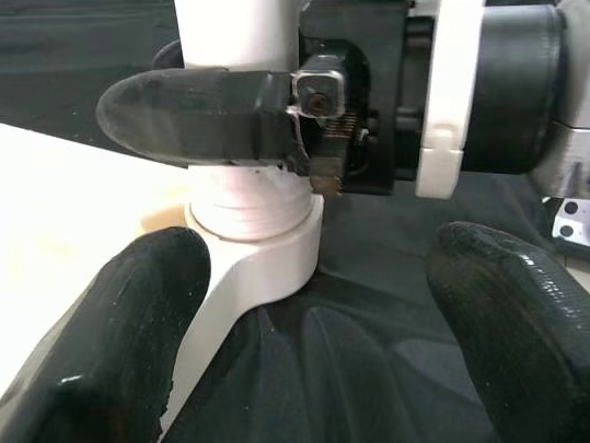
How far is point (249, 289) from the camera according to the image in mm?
196

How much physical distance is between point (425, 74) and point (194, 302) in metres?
0.078

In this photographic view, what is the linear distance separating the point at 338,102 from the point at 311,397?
12.5 centimetres

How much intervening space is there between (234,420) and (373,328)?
7.3cm

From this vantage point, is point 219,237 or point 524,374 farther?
point 219,237

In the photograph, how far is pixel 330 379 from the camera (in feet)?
0.610

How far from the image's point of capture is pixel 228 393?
182mm

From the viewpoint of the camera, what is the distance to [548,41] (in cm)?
10.8

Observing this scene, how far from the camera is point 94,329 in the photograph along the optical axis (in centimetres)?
6.0

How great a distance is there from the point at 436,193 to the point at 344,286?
10.5cm

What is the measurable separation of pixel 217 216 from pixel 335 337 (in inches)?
3.02

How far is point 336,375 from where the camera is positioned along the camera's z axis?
0.187 metres

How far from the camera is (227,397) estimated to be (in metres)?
0.181

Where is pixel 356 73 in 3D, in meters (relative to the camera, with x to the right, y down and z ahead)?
(0.015, -0.036, 0.110)

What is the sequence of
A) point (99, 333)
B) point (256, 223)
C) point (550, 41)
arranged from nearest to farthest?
point (99, 333) < point (550, 41) < point (256, 223)

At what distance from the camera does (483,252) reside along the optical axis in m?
0.080

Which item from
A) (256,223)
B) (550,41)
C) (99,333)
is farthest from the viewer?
(256,223)

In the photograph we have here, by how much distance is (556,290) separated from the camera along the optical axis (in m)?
0.067

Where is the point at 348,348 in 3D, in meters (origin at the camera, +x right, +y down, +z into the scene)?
(0.023, 0.056, 0.196)

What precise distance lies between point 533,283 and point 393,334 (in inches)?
5.41

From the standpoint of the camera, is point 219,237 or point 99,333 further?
point 219,237

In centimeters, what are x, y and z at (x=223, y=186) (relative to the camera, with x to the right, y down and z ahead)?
(-2.7, -1.3, 16.9)

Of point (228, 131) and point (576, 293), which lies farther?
point (228, 131)
